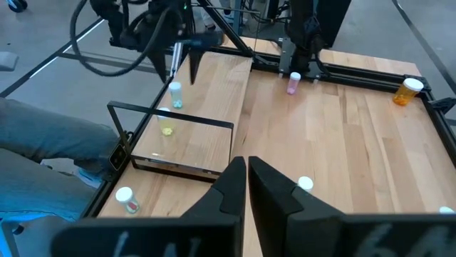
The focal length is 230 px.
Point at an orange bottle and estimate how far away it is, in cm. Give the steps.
Pixel: (407, 91)
Endpoints: (400, 85), (413, 97)
Apparent span = sqrt((413 - 400)**2 + (97 - 85)**2) = 18 px
Physical span ~ 5.0 cm
Distance from the camera = focal length * physical span / apparent span = 230 * 5.0 / 18 = 63.9 cm
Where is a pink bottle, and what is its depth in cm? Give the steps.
Pixel: (292, 85)
Endpoints: (291, 94), (296, 72)
Apparent span = sqrt((296 - 291)**2 + (94 - 72)**2) = 23 px
Physical span ~ 6.5 cm
Distance from the camera = focal length * physical span / apparent span = 230 * 6.5 / 23 = 65.0 cm
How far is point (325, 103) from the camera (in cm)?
64.9
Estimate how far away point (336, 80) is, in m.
0.705
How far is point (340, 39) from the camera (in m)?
2.786
